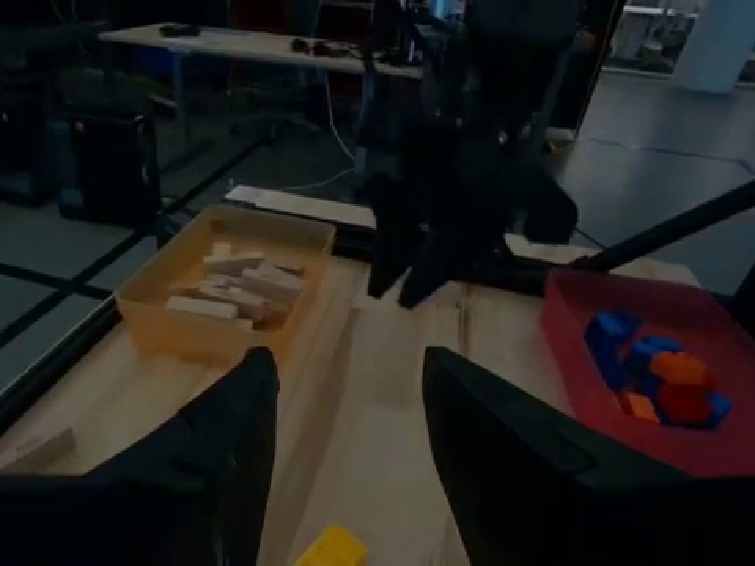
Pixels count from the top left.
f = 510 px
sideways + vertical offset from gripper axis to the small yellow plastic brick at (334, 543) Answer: Go 0.7 cm to the right and 24.1 cm down.
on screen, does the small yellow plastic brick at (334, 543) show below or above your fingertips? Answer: In the image, the small yellow plastic brick at (334, 543) is below the fingertips.
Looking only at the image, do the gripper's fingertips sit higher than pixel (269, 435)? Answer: Yes.
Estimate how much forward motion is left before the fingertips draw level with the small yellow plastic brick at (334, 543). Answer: Around 18.3 cm to go.
